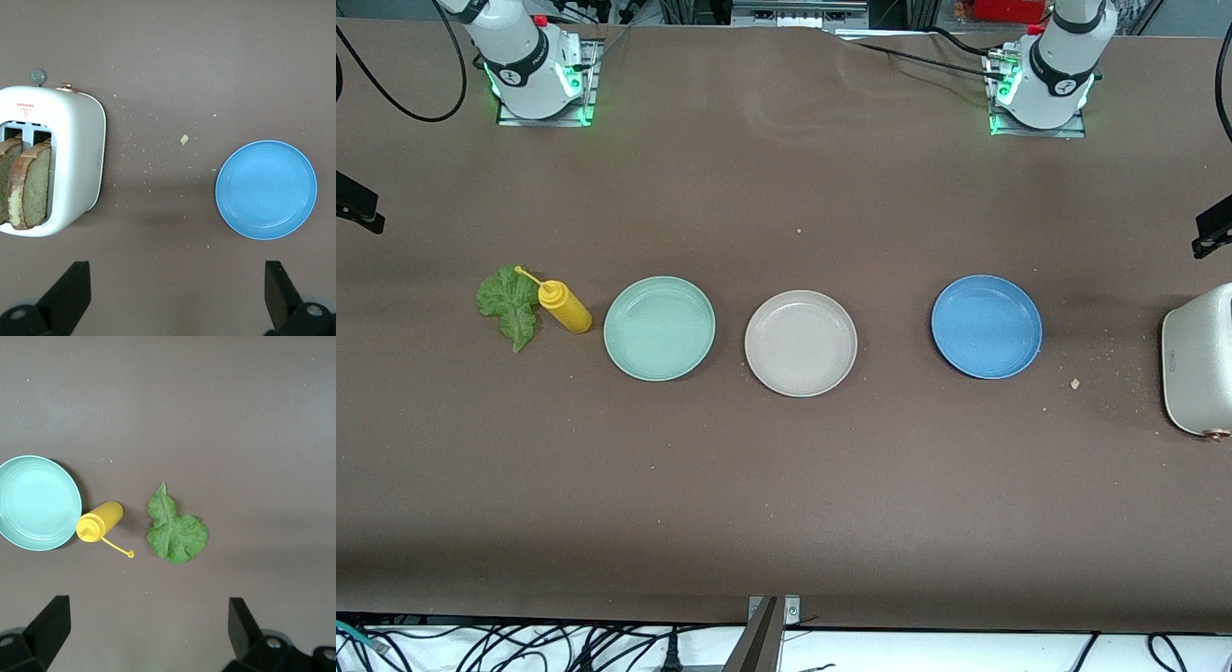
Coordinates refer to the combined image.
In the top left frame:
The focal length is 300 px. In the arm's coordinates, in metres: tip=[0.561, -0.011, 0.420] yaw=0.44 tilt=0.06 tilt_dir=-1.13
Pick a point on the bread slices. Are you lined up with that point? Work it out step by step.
Bread slices: pixel (11, 186)
Going straight down, the gripper lands at: (192, 154)
Error right in the picture ≈ -0.213 m
Error up in the picture ≈ -0.001 m
Picture right, in the arm's axes = (cos(yaw), sin(yaw)) = (cos(0.44), sin(0.44)) = (0.905, 0.426)
Picture up, in the arm's axes = (-sin(yaw), cos(yaw)) = (-0.426, 0.905)
Move = error right × picture right + error up × picture up = -0.213 × (0.905, 0.426) + (-0.001) × (-0.426, 0.905) = (-0.192, -0.092) m
Target = tip + move = (0.561, -0.011) + (-0.192, -0.092) = (0.369, -0.103) m
Distance to move = √((-0.192)² + (-0.092)²) = 0.213 m
Lined up (within 0.02 m)? 0.213 ≥ 0.02, so no
